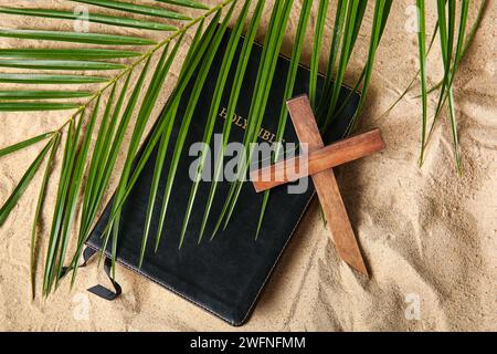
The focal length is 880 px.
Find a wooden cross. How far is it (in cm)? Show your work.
Pixel: (321, 175)
Opposite edges: (295, 97), (366, 274)
Size in the image = sqrt((366 - 295)^2 + (274 - 97)^2) = 191 px
Actual size: about 16.1 cm
Depth = focal length * actual size / size in the image = 880 * 16.1 / 191 = 74.2 cm
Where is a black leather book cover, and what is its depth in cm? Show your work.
Pixel: (235, 246)
Opposite edges: (178, 294), (286, 60)
Size in the image = sqrt((286 - 178)^2 + (294 - 60)^2) = 258 px
Actual size: about 22.8 cm
Depth = focal length * actual size / size in the image = 880 * 22.8 / 258 = 77.8 cm
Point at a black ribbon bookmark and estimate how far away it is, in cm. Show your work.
Pixel: (107, 271)
Opposite edges: (83, 251), (117, 297)
Size in the image = sqrt((117 - 83)^2 + (297 - 251)^2) = 57 px
Actual size: about 5.1 cm
Depth = focal length * actual size / size in the image = 880 * 5.1 / 57 = 78.7 cm
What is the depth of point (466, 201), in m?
0.770
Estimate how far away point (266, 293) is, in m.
0.795
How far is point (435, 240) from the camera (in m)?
0.774
